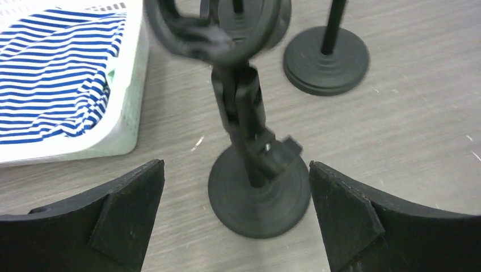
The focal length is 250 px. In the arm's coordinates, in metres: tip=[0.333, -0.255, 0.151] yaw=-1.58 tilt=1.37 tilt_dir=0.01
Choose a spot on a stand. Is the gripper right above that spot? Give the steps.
Stand: at (324, 66)
Spot straight below the gripper: (236, 166)
Error right in the picture ≈ 0.099 m
Error up in the picture ≈ 0.172 m
Picture right, in the arm's axes = (cos(yaw), sin(yaw)) = (cos(-1.58), sin(-1.58)) = (-0.009, -1.000)
Picture up, in the arm's axes = (-sin(yaw), cos(yaw)) = (1.000, -0.009)
Move = error right × picture right + error up × picture up = 0.099 × (-0.009, -1.000) + 0.172 × (1.000, -0.009) = (0.171, -0.101) m
New position = tip + move = (0.333, -0.255) + (0.171, -0.101) = (0.504, -0.356) m
Length of the move = √(0.171² + (-0.101)²) = 0.199 m
Lined up (within 0.02 m)? 0.199 ≥ 0.02, so no
